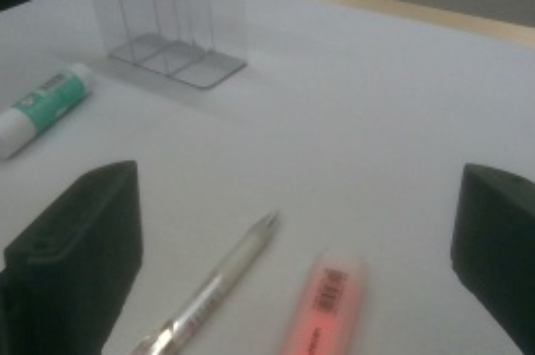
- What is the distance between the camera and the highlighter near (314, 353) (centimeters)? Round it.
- 18 centimeters
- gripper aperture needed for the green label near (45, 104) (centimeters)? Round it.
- 2 centimeters
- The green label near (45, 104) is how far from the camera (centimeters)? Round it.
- 33 centimeters
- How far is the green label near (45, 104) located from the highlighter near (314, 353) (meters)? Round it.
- 0.25 meters
